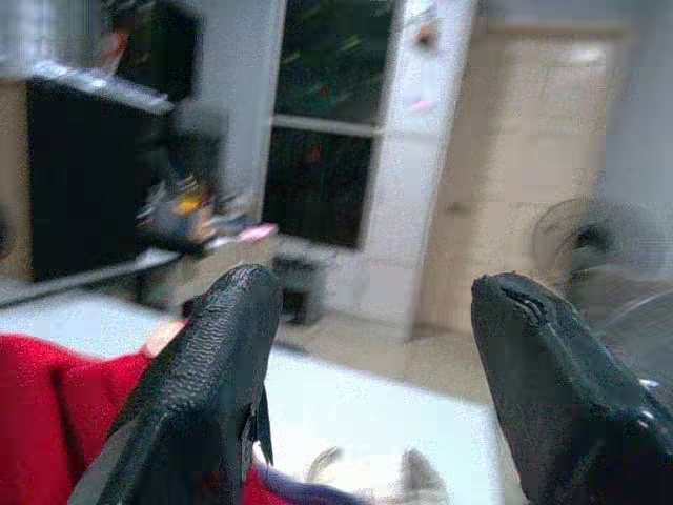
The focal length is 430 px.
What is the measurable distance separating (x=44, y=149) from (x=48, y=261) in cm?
19.3

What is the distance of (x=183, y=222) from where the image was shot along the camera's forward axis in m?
1.12

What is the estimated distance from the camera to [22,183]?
0.72m

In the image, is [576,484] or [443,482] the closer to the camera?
[576,484]

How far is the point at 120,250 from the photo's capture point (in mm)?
878

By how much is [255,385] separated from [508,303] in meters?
0.05

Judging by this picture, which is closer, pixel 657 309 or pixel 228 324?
pixel 228 324

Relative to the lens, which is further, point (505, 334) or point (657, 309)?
point (657, 309)

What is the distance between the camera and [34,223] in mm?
726

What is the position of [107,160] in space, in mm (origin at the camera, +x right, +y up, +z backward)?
(-444, 175, -818)

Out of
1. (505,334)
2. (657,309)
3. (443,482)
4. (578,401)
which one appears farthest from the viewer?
(657,309)

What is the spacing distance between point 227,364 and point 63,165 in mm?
851

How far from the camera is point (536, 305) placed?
0.08 metres

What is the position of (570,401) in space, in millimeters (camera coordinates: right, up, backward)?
(34, -22, -61)

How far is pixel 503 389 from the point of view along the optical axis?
83 millimetres

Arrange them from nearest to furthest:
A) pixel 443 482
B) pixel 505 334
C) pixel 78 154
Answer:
pixel 505 334, pixel 443 482, pixel 78 154

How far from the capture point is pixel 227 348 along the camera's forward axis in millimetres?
65

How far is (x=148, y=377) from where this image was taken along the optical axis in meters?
0.06

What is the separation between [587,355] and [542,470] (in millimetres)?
21

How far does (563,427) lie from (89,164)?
2.950ft

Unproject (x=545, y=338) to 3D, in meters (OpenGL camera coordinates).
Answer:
(0.034, -0.014, -0.069)

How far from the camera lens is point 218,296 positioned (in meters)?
0.08

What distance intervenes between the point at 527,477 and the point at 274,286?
0.201 feet
